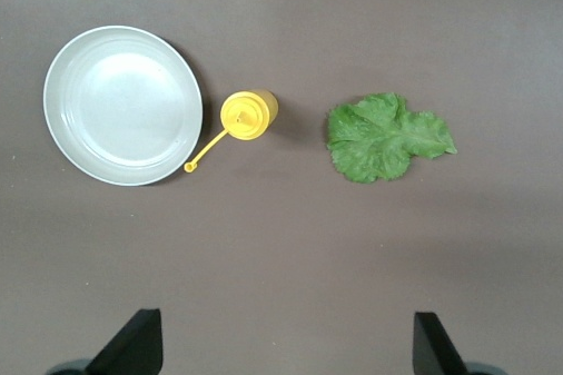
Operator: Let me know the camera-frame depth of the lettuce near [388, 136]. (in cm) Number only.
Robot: 55.6
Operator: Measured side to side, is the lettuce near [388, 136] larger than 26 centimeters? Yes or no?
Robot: No
